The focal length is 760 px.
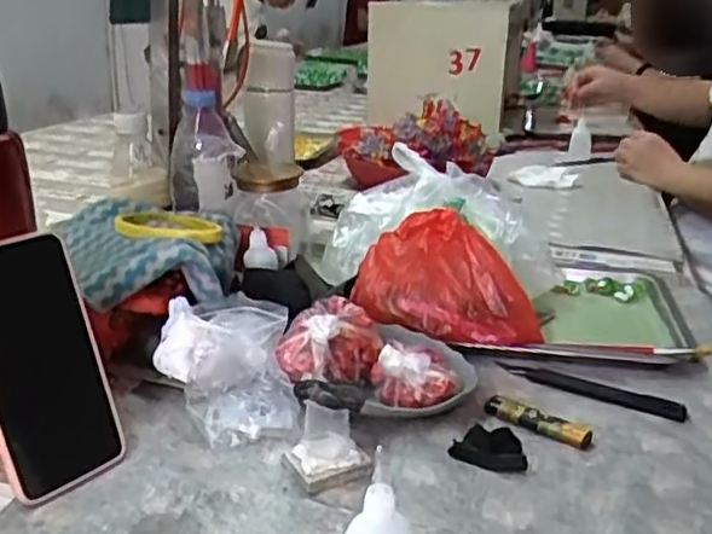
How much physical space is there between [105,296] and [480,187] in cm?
38.5

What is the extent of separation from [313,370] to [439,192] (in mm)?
285

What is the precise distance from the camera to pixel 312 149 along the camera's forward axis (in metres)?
1.36

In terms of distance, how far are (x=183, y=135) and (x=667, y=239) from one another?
1.999 feet

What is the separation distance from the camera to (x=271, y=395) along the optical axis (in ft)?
1.84

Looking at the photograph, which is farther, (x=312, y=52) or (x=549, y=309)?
(x=312, y=52)

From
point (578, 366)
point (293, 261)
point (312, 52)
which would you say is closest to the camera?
point (578, 366)

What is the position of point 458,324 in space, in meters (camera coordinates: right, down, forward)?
(0.087, 0.048, 0.642)

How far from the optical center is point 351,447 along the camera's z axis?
20.71 inches

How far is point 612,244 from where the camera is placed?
36.53 inches

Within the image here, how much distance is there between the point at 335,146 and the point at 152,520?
3.362ft

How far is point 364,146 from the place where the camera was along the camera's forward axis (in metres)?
1.19

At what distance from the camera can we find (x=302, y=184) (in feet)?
3.90

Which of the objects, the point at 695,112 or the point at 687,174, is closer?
the point at 687,174

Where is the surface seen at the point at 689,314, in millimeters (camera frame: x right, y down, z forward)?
(320, 46, 730)

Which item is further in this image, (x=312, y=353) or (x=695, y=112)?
(x=695, y=112)

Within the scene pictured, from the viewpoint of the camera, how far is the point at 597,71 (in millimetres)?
1386

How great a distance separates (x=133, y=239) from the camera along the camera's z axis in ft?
2.12

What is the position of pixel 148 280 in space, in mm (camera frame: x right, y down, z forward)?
(-164, 11, 600)

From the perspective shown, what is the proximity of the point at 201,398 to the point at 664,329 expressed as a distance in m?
0.45

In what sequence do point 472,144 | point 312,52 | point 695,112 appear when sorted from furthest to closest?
point 312,52 → point 695,112 → point 472,144

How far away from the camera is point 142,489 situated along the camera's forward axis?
48.7 cm

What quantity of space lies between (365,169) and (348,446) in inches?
26.82
